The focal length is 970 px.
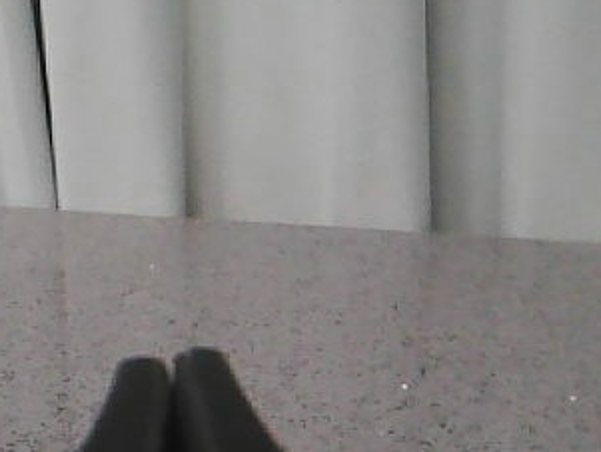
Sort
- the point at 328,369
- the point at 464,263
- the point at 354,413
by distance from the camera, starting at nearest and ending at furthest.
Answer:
the point at 354,413
the point at 328,369
the point at 464,263

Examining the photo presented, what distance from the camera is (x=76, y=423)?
43.6cm

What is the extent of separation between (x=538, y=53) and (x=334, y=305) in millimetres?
199

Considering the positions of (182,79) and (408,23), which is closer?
(408,23)

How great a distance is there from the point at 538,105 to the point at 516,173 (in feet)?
0.15

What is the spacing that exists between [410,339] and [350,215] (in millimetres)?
160

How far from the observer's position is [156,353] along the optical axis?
499mm

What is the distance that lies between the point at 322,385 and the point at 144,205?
25.8cm

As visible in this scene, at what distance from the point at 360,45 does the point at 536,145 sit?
12.3 centimetres

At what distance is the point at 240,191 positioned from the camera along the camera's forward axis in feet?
2.27

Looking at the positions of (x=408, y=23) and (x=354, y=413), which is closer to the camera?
(x=354, y=413)

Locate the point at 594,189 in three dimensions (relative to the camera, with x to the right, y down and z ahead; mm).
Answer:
(177, -24, 628)

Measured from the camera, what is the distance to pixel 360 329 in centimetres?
52.6

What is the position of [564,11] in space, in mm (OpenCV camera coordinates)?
(153, -126, 594)

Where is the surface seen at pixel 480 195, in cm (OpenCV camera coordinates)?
(11.5, -2.1, 65.6)

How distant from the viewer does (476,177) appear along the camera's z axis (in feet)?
2.14

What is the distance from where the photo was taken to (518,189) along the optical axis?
0.64 meters

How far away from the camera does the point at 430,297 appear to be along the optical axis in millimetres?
563

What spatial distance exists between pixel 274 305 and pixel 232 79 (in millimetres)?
186

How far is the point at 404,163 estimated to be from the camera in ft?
2.10

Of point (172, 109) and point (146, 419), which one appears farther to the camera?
point (172, 109)

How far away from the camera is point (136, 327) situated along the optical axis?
525 mm

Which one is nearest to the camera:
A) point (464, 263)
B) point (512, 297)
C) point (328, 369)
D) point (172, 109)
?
point (328, 369)
